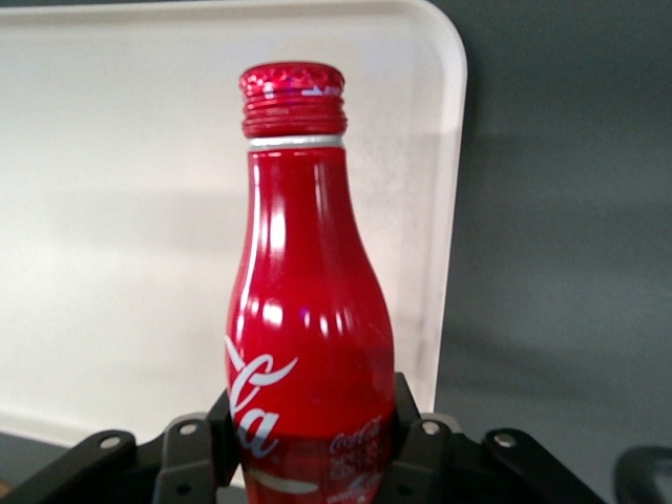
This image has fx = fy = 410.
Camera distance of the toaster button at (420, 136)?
I can't see the toaster button here.

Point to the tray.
(117, 209)

